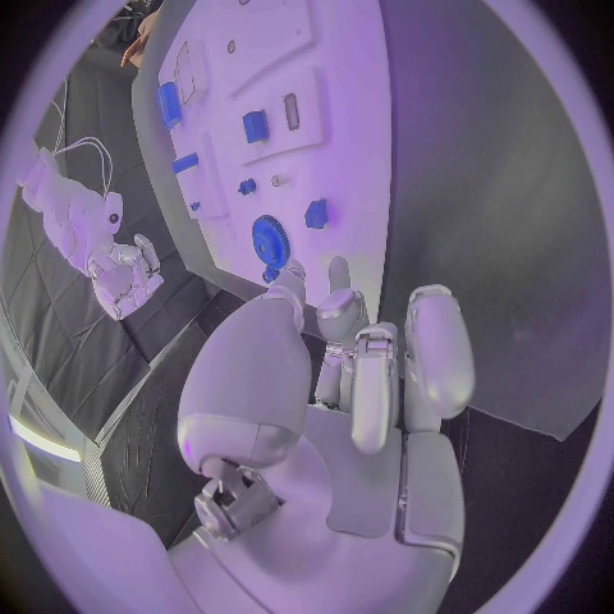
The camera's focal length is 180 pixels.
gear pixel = 269,238
